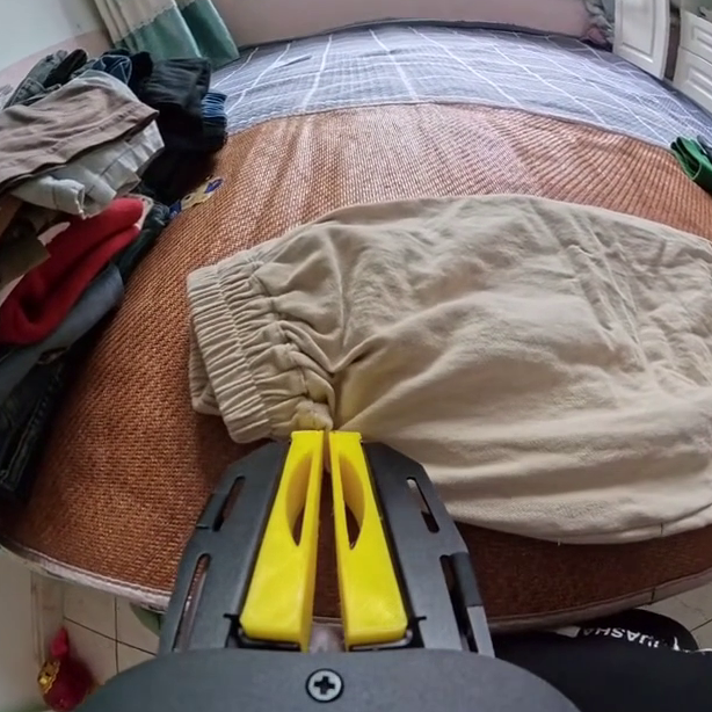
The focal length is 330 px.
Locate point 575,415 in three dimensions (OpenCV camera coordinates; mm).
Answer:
(247, 53, 318)

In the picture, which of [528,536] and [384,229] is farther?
[384,229]

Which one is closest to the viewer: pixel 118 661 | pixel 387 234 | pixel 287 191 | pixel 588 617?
pixel 588 617

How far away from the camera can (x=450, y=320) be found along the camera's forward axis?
0.39 m

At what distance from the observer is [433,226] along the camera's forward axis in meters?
0.47

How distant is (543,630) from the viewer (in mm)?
250

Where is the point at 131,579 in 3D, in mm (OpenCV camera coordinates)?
(-298, 277, 293)

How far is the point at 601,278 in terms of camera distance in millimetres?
417

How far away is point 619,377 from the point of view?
34.0 cm

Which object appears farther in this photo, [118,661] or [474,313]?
[118,661]

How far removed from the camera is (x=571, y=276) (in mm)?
422

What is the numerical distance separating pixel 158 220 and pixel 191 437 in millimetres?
573

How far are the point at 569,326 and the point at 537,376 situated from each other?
10.0 centimetres

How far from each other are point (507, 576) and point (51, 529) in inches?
26.39

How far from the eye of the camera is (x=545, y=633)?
9.86 inches

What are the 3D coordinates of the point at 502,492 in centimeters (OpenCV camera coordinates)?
(15.0, 12.8, 28.9)

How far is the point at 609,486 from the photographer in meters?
0.28

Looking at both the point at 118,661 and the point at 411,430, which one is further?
the point at 118,661

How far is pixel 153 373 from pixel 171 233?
406 mm

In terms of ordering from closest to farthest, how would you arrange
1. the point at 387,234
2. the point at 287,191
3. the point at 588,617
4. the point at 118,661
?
the point at 588,617
the point at 387,234
the point at 287,191
the point at 118,661

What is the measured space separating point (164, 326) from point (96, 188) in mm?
249

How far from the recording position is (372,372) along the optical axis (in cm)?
35.9

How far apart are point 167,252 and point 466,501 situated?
0.72 metres
